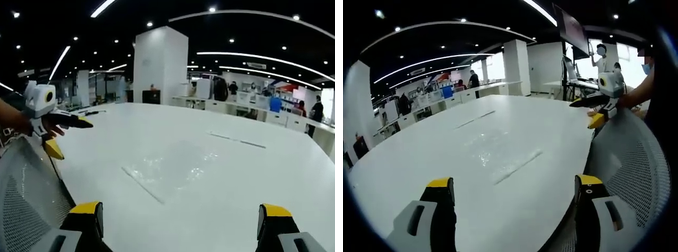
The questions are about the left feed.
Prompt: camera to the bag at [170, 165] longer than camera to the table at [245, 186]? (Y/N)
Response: Y.

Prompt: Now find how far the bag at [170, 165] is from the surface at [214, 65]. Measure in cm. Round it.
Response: I'd say 584 cm.

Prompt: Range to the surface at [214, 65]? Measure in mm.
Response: Approximately 5164 mm.

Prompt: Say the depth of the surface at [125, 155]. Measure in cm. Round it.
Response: Approximately 41 cm.

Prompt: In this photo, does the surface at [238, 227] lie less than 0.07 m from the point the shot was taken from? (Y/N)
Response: N.

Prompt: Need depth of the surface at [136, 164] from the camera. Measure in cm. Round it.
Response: 36 cm.

